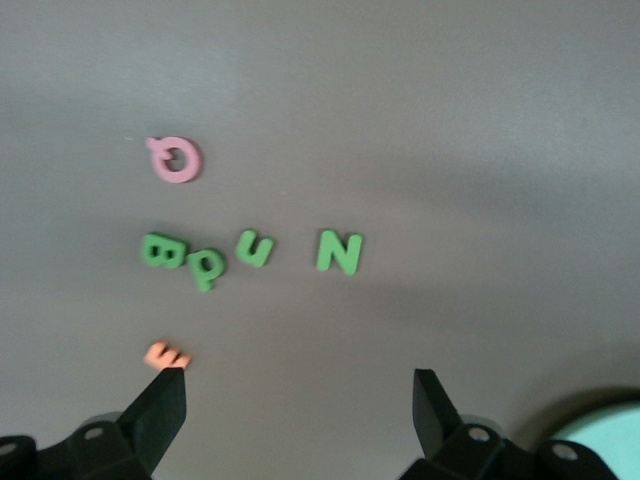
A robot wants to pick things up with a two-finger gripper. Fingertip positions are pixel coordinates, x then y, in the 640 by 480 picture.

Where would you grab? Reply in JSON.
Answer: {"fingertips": [[227, 233], [282, 260]]}

